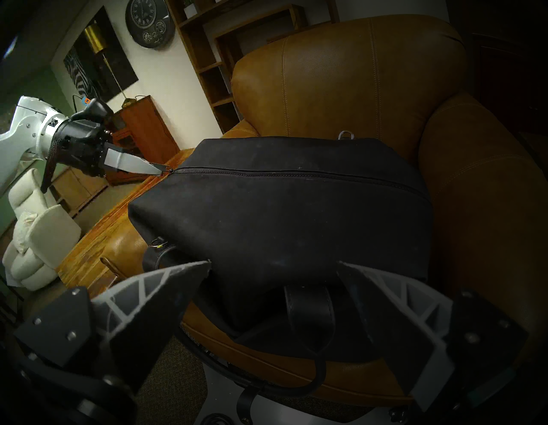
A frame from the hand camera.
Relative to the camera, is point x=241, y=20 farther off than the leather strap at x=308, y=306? Yes.
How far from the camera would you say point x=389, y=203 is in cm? 18.1 centimeters.
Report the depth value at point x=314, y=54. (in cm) 59.4 centimeters.
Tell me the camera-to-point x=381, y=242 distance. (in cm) 15.9 centimeters.
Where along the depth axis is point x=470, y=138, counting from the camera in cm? 36.5 centimeters.
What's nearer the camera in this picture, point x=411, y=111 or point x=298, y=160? Point x=298, y=160.
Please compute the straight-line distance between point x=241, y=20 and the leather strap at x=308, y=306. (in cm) 197.3 centimeters.
